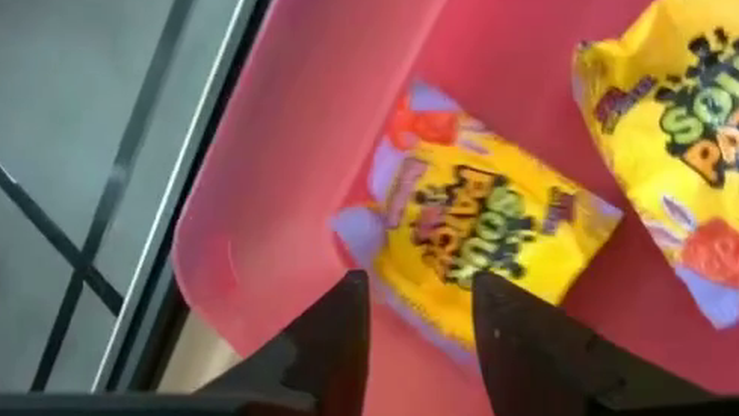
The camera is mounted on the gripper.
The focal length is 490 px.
**Question:** Which direction and how far sideways to align the fingertips with the yellow packet at (484, 229)?
**Answer:** Just about 2.3 centimetres to the right.

